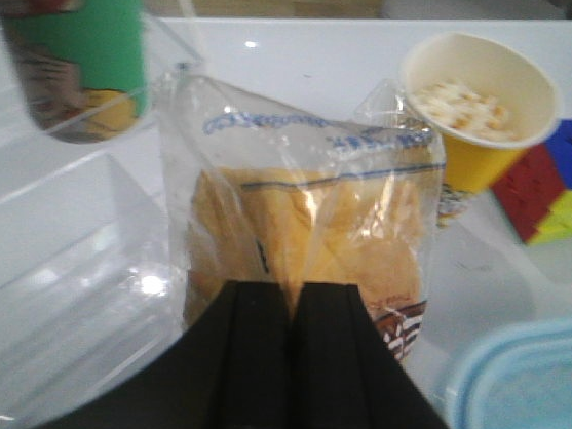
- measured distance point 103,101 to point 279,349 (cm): 20.7
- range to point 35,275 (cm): 44.1
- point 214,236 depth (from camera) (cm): 14.6
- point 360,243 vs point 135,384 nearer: point 135,384
